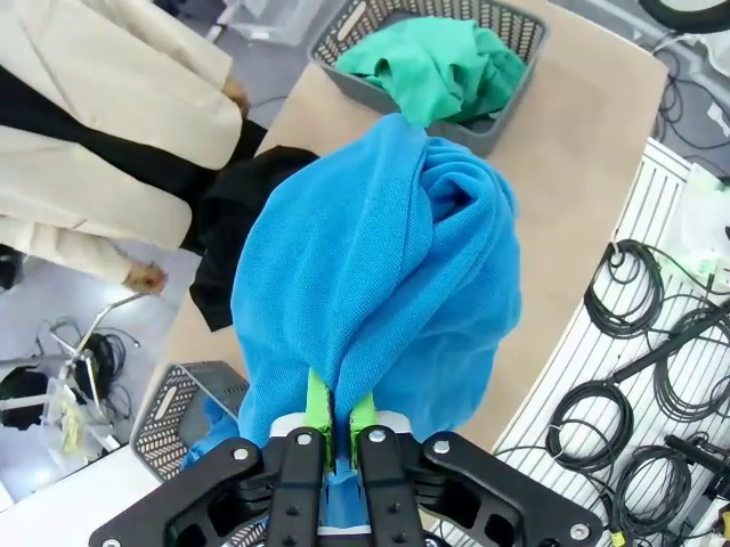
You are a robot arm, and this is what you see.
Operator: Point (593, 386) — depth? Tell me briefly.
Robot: 0.664 metres, roughly.
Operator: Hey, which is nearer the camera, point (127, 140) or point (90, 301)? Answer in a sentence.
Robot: Point (127, 140) is closer.
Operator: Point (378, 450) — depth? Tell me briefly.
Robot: About 0.098 metres.
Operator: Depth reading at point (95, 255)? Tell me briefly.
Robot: 0.698 metres or so.
